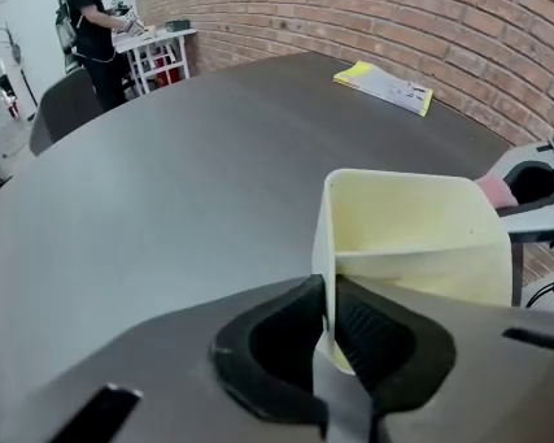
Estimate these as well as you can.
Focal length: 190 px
From the viewpoint of this photo, the spot at x=238, y=9 is 27.9 inches away.
Out of the spot at x=467, y=122 and the spot at x=254, y=191, closest to the camera is the spot at x=254, y=191.
The camera is separated from the spot at x=339, y=142 by 11.2 inches.
The range from the camera to the spot at x=491, y=166 is 9.6 inches.
The depth at the spot at x=327, y=96 is 14.7 inches.
